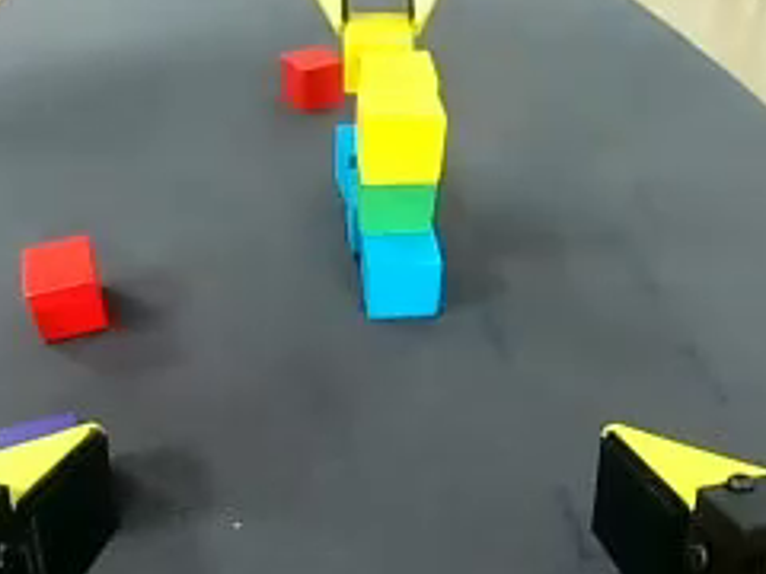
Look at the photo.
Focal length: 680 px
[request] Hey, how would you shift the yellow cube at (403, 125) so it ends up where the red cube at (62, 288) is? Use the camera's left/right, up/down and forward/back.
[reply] 0.134m left, 0.062m down and 0.002m forward
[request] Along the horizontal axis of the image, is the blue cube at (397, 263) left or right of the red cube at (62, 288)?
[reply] right
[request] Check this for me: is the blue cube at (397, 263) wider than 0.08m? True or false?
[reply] false
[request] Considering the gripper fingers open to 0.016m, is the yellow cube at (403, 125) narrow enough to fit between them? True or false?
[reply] false
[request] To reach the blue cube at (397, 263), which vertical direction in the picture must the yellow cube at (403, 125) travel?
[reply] down
